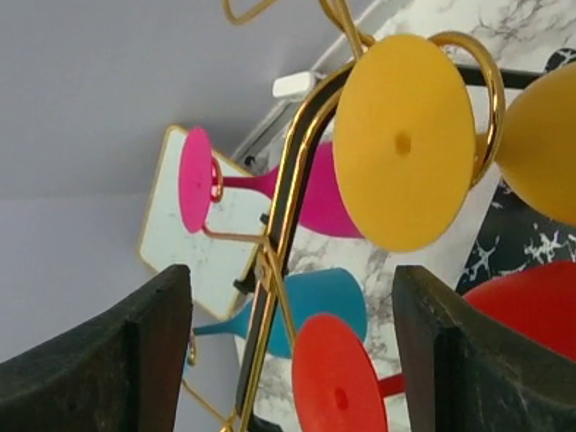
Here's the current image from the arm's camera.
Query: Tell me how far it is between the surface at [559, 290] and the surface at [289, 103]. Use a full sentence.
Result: The distance from the surface at [559, 290] to the surface at [289, 103] is 629 millimeters.
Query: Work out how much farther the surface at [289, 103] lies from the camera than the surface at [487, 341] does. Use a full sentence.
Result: Relative to the camera, the surface at [289, 103] is deeper than the surface at [487, 341] by 776 millimeters.
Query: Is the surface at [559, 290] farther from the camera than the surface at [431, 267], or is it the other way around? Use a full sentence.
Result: Depth comparison of the surface at [559, 290] and the surface at [431, 267]: the farther is the surface at [431, 267].
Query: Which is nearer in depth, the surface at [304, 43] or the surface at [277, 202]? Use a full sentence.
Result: In the depth comparison of the surface at [304, 43] and the surface at [277, 202], the closer one is the surface at [277, 202].
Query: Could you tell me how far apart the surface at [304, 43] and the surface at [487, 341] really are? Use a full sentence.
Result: The surface at [487, 341] lies at a distance from the surface at [304, 43] of about 707 millimeters.
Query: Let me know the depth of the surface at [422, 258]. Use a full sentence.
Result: As far as I can tell, the surface at [422, 258] is 618 millimeters from the camera.
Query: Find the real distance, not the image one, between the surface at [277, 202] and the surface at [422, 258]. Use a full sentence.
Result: Taking depth into account, the surface at [277, 202] and the surface at [422, 258] are 345 millimeters apart.
